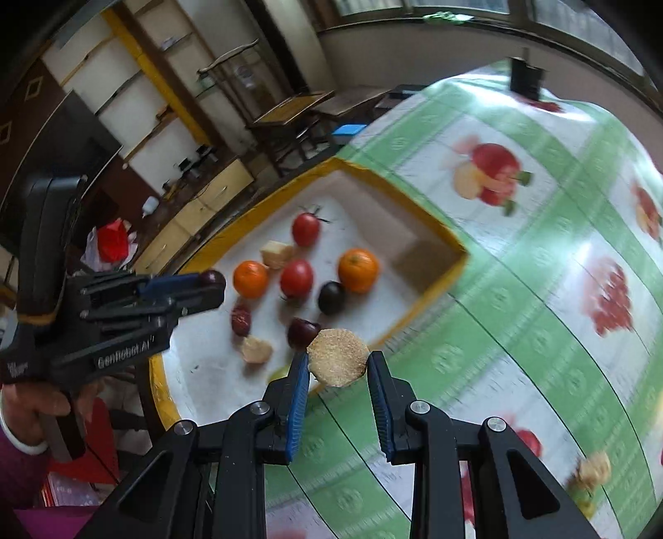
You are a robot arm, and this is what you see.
camera to the pale chunk at (257, 349) distance pls
Measure in m. Format: JSON
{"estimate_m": 0.209}
Which one is closer to the lens, point (160, 413) or point (305, 367), in this image? Format: JSON
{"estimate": "point (305, 367)"}
please estimate depth for the reddish-brown date at (241, 319)
Measure in m. Format: JSON
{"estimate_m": 0.228}
Answer this for the image: point (311, 234) closer to the camera than point (536, 307)? Format: JSON
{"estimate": false}
Hey, which is nearer the camera, point (203, 141) or point (149, 397)? Format: JSON
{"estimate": "point (149, 397)"}
Say the depth of point (199, 228). Measure in m. Format: JSON
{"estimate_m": 1.538}
Checking: how far is the reddish-brown date at (241, 319) from the pale chunk at (257, 349), in m? Format: JSON
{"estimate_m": 0.037}
Let me check the distance from point (536, 307) to point (203, 141). Measure in m. Format: JSON
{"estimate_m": 2.038}
